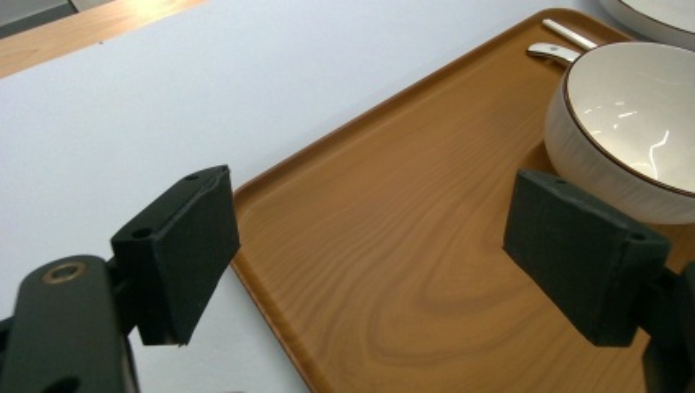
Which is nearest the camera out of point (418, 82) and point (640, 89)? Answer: Point (640, 89).
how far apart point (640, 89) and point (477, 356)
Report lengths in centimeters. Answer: 18.7cm.
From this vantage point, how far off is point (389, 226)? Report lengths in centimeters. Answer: 22.6cm.
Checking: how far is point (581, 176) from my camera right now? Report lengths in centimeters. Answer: 19.0cm.
